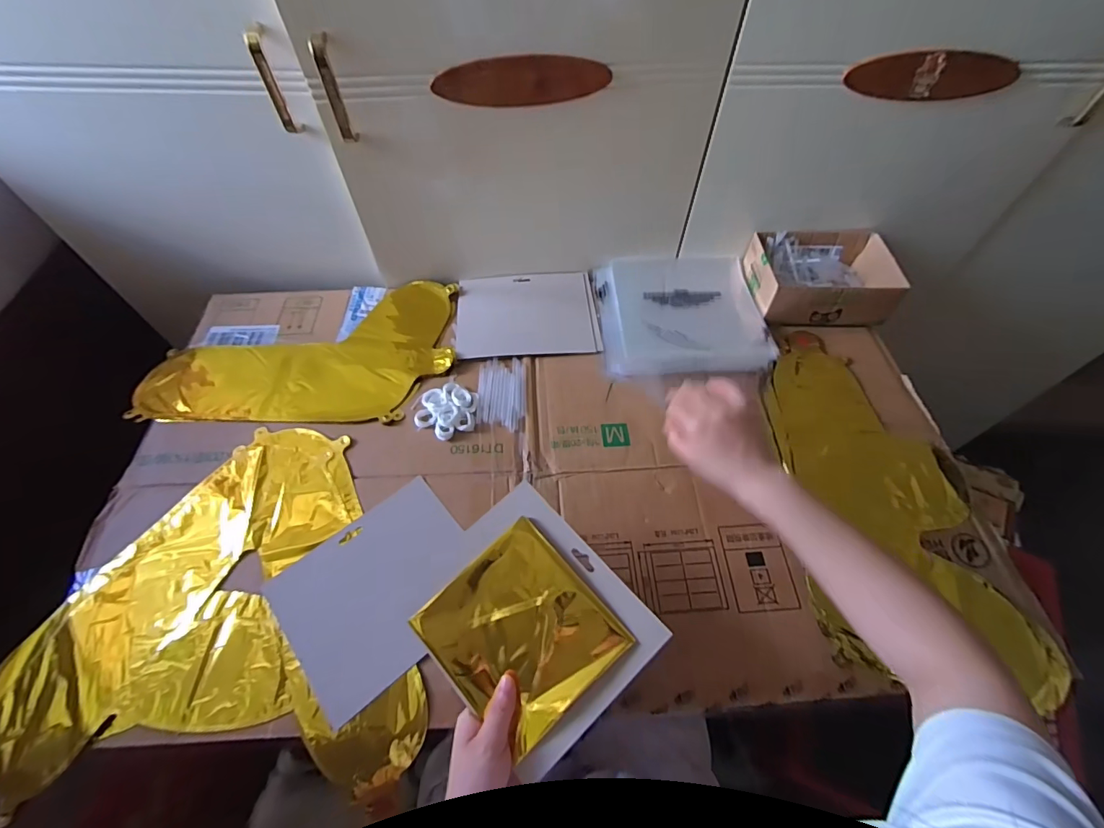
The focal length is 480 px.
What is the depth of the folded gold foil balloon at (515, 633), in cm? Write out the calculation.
Opposite edges: (458, 573), (575, 702)
True size ~ 15.2 cm
Size in pixels = sqrt((575 - 458)**2 + (702 - 573)**2) = 174 px
Distance from the camera = focal length * true size / size in pixels = 480 * 15.2 / 174 = 41.9 cm
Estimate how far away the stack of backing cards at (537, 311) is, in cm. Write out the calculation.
Opposite edges: (455, 319), (594, 312)
True size ~ 20.5 cm
Size in pixels = sqrt((594 - 455)**2 + (319 - 312)**2) = 139 px
Distance from the camera = focal length * true size / size in pixels = 480 * 20.5 / 139 = 70.8 cm
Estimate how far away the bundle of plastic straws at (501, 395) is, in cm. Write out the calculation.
Opposite edges: (512, 358), (512, 432)
True size ~ 9.6 cm
Size in pixels = 432 - 358 = 74 px
Distance from the camera = focal length * true size / size in pixels = 480 * 9.6 / 74 = 62.3 cm
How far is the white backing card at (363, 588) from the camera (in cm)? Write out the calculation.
Opposite edges: (294, 652), (464, 533)
True size ~ 21.8 cm
Size in pixels = sqrt((464 - 294)**2 + (652 - 533)**2) = 208 px
Distance from the camera = focal length * true size / size in pixels = 480 * 21.8 / 208 = 50.3 cm
